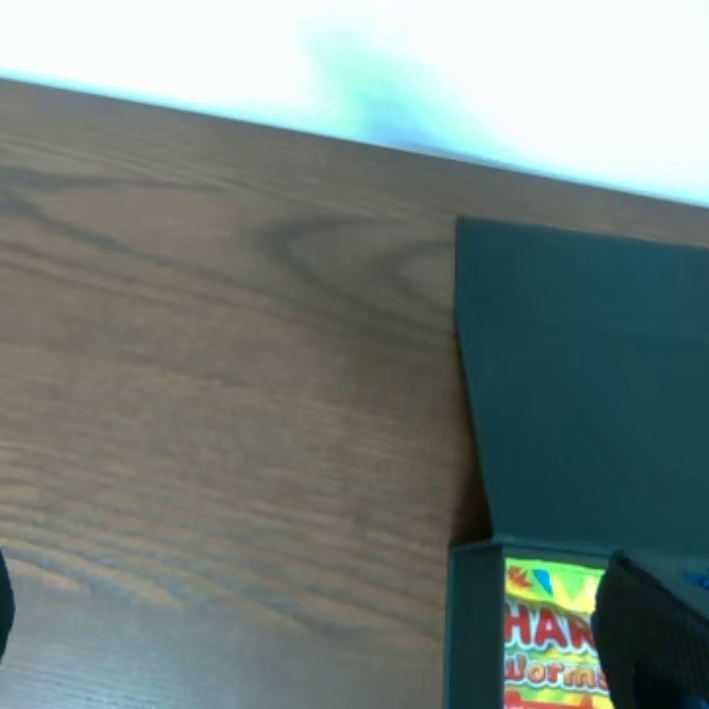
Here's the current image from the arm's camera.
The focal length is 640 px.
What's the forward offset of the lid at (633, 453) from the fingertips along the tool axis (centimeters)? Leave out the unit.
24.5
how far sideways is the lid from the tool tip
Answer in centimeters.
20.0 right
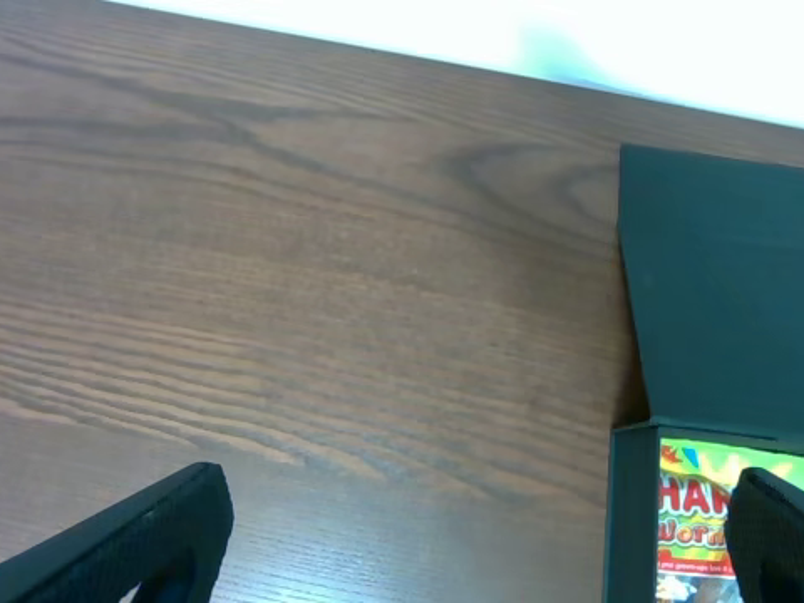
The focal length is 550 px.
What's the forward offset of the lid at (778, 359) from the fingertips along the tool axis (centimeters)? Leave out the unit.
24.2
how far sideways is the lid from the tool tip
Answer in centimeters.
20.6 right
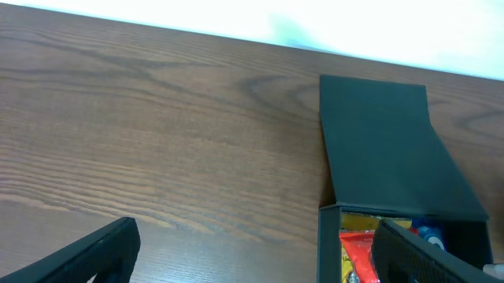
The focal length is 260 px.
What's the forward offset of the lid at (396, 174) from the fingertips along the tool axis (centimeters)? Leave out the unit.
24.0
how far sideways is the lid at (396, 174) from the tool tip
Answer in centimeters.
20.6 right
